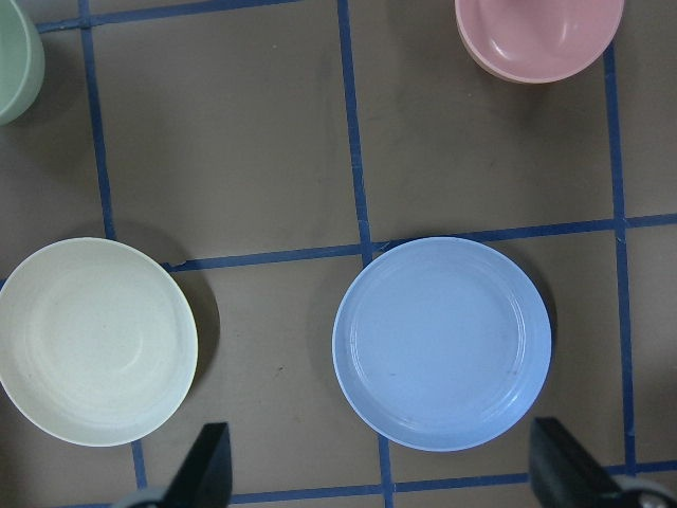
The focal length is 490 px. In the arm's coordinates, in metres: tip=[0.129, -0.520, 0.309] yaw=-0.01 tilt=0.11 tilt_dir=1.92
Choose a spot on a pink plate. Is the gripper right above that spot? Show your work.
Pink plate: pixel (527, 41)
Spot straight below the gripper: (367, 311)
Offset right in the picture ≈ 0.150 m
Offset up in the picture ≈ 0.243 m
Picture right, in the arm's axes = (cos(yaw), sin(yaw)) = (cos(-0.01), sin(-0.01)) = (1.000, -0.010)
Picture up, in the arm's axes = (-sin(yaw), cos(yaw)) = (0.010, 1.000)
Move = offset right * picture right + offset up * picture up = 0.150 * (1.000, -0.010) + 0.243 * (0.010, 1.000) = (0.152, 0.241) m
New position = tip + move = (0.129, -0.520) + (0.152, 0.241) = (0.281, -0.279) m
Length of the move = sqrt(0.152^2 + 0.241^2) = 0.285 m
Lined up (within 0.02 m)? 0.285 >= 0.02, so no
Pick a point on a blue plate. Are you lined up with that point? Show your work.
Blue plate: pixel (442, 339)
Spot straight below the gripper: (367, 311)
Offset right in the picture ≈ 0.071 m
Offset up in the picture ≈ -0.029 m
Picture right, in the arm's axes = (cos(yaw), sin(yaw)) = (cos(-0.01), sin(-0.01)) = (1.000, -0.010)
Picture up, in the arm's axes = (-sin(yaw), cos(yaw)) = (0.010, 1.000)
Move = offset right * picture right + offset up * picture up = 0.071 * (1.000, -0.010) + (-0.029) * (0.010, 1.000) = (0.071, -0.030) m
New position = tip + move = (0.129, -0.520) + (0.071, -0.030) = (0.200, -0.550) m
Length of the move = sqrt(0.071^2 + (-0.030)^2) = 0.077 m
Lined up (within 0.02 m)? 0.077 >= 0.02, so no
